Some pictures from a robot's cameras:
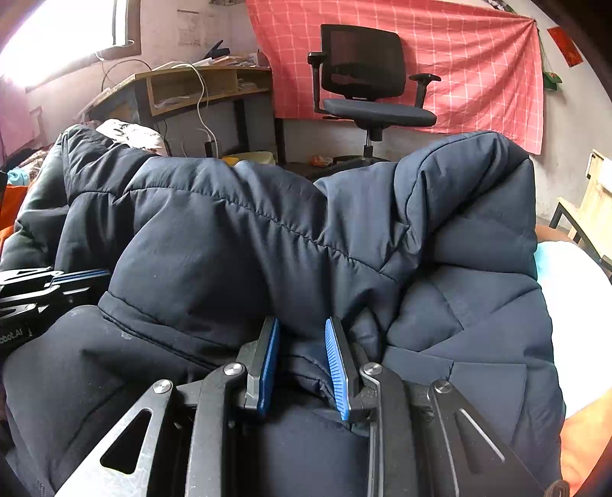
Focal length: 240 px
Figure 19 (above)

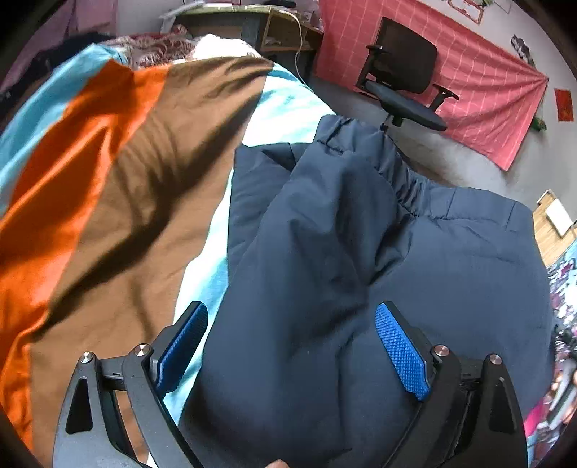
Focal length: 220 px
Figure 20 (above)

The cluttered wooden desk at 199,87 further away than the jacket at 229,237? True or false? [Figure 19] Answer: True.
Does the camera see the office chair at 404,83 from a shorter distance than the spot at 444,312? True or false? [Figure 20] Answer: False.
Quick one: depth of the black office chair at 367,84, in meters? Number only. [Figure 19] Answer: 0.944
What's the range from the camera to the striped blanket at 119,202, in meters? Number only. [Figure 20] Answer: 0.187
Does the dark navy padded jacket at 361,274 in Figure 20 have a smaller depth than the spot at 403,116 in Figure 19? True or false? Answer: True.
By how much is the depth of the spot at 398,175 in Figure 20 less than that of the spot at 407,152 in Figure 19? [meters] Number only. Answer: 1.152
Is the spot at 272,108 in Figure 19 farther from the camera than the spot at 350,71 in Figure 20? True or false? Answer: True.
